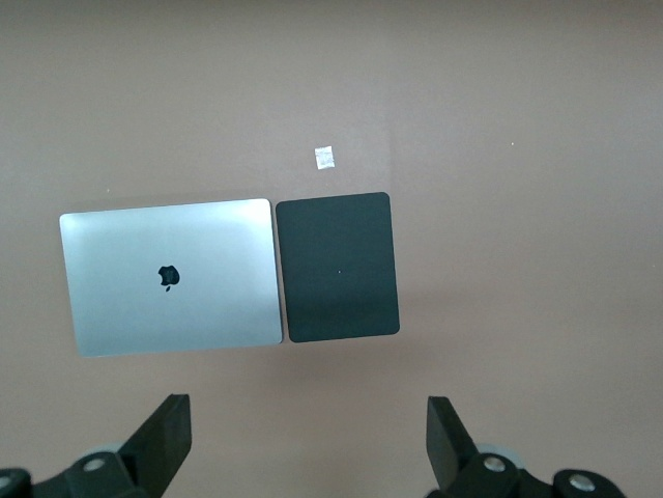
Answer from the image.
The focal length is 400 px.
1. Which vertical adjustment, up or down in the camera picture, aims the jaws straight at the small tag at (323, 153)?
up
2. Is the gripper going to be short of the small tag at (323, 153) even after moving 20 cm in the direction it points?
Yes.
